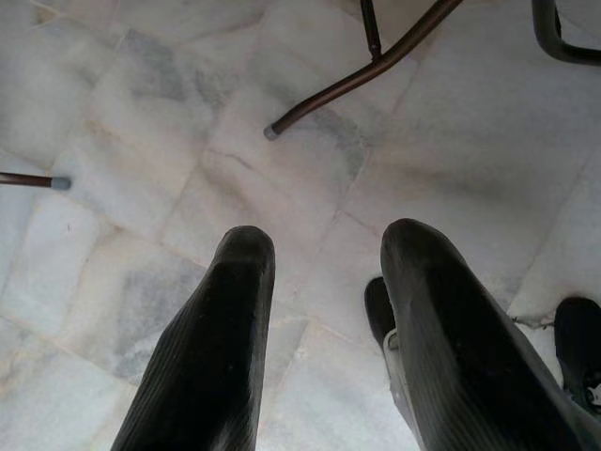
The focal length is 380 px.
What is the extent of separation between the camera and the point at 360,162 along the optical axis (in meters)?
0.673

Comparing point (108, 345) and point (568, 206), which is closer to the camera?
point (568, 206)

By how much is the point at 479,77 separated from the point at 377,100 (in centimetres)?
17.8

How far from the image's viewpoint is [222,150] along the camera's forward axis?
0.711 metres

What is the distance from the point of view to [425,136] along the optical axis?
0.663 m

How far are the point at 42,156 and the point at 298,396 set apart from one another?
0.687 metres

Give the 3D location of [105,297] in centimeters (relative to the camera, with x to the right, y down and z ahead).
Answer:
(-36.7, 13.6, 71.1)

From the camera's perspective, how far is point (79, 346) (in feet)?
2.324

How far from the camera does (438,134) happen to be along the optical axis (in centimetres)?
66.0

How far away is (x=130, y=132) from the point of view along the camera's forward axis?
0.746m

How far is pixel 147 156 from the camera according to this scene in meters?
0.732

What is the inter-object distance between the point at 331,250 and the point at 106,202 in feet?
1.449

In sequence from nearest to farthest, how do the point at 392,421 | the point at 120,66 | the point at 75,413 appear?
the point at 392,421
the point at 75,413
the point at 120,66

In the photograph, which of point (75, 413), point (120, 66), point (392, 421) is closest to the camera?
point (392, 421)

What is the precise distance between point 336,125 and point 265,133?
131 millimetres

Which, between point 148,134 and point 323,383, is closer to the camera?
point 323,383

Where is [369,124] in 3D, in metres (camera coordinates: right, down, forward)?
(0.119, -0.177, 0.678)

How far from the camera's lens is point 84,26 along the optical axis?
0.818m

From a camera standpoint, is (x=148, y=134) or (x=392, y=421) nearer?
(x=392, y=421)

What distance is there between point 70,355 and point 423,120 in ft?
2.535

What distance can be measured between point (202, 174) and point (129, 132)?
0.179 metres

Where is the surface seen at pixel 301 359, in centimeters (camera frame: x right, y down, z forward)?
(-0.1, 22.9, 64.9)

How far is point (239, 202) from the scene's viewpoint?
69.5cm
